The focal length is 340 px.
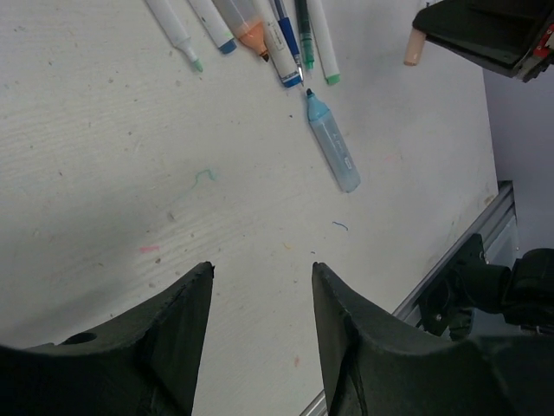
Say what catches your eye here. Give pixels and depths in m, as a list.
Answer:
- light blue marker [332, 146]: 0.303 m
- worktop [130, 182]: 0.201 m

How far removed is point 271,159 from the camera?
0.892ft

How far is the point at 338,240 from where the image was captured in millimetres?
328

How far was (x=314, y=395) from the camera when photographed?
310 millimetres

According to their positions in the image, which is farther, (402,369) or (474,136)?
(474,136)

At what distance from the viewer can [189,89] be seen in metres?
0.23

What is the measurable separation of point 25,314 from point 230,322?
12.6 cm

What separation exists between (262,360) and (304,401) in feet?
0.23

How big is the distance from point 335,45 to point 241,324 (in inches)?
10.48

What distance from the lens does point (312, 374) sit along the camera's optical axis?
1.008ft

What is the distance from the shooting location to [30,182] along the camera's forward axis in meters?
0.17

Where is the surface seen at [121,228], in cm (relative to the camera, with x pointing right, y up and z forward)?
(-9.5, -1.0, 19.9)

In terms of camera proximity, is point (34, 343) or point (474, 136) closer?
point (34, 343)

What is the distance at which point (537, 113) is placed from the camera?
581mm

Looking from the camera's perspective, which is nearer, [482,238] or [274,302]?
[274,302]

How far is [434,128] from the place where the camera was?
0.45 meters

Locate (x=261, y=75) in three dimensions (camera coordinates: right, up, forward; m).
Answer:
(-0.016, 0.106, 0.264)

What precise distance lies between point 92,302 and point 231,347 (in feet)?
0.34
